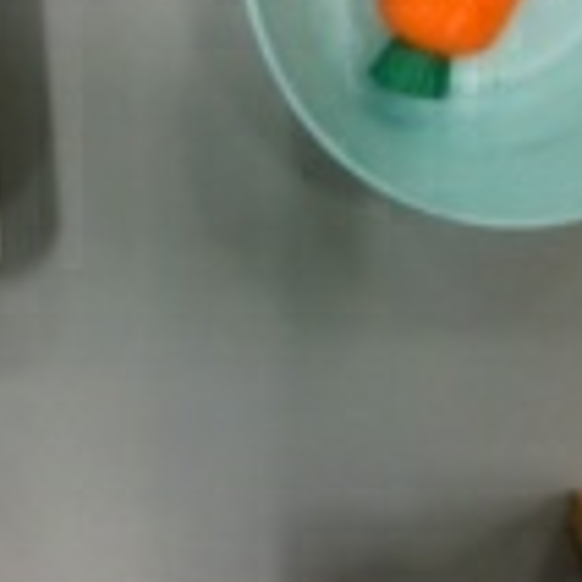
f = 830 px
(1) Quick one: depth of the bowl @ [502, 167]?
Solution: I'd estimate 21.2 cm.
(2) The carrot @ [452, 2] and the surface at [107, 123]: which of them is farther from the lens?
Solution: Looks like the surface at [107, 123].
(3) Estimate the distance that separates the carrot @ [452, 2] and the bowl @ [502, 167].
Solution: Roughly 4.4 cm.
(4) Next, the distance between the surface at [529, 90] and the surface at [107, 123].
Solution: Looks like 11.4 cm.
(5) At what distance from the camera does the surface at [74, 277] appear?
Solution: About 24.2 cm.
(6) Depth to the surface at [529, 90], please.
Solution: Approximately 22.3 cm.
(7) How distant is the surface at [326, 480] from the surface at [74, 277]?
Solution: Approximately 10.1 cm.
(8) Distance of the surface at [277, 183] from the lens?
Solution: 23.6 cm from the camera.
